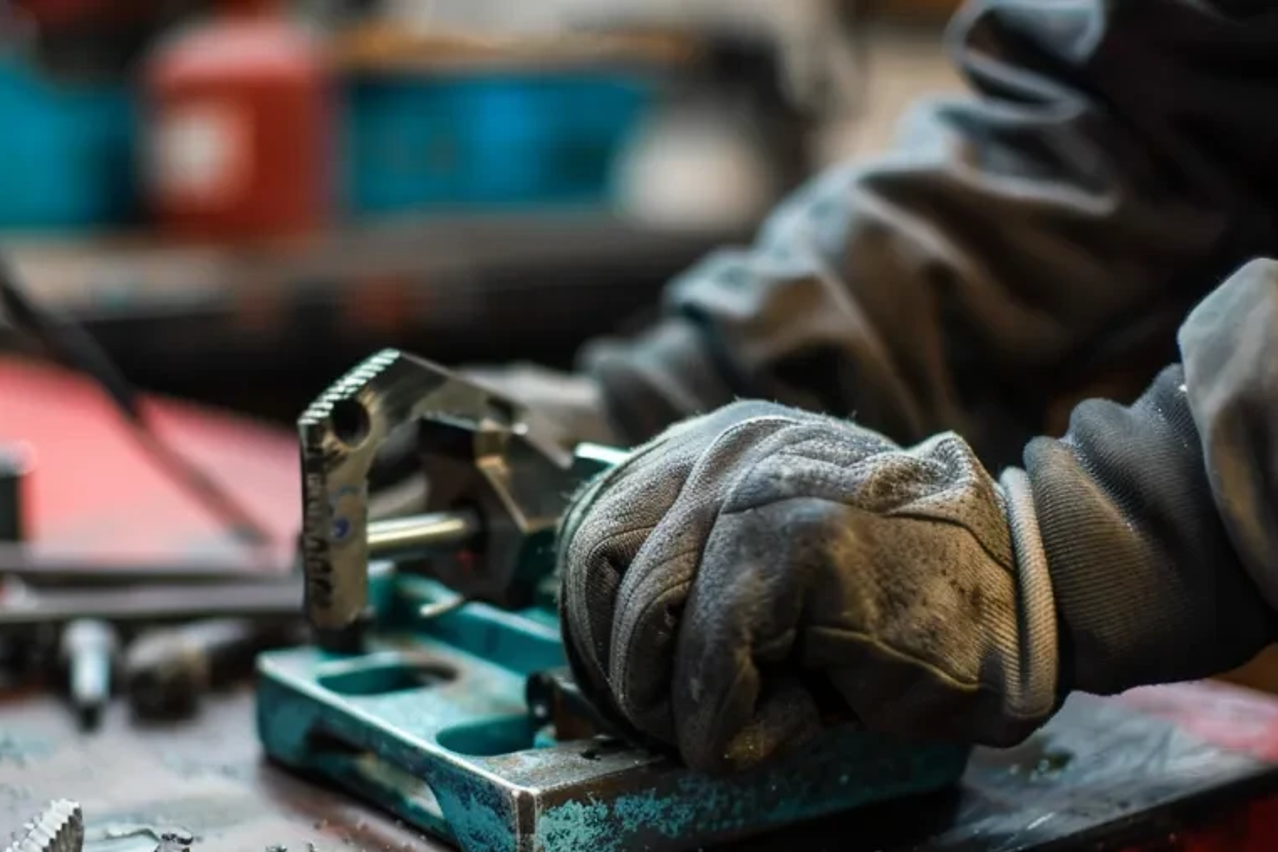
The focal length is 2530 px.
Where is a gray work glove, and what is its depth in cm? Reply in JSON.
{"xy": [807, 587], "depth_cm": 57.5}
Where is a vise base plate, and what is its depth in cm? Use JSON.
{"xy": [510, 767], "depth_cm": 60.6}
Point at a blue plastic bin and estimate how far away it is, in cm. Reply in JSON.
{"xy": [487, 138], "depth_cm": 198.0}
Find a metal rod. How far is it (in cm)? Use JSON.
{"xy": [77, 604], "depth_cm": 76.8}
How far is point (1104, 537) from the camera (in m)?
0.599
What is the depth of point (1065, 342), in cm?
79.4
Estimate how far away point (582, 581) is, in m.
0.600
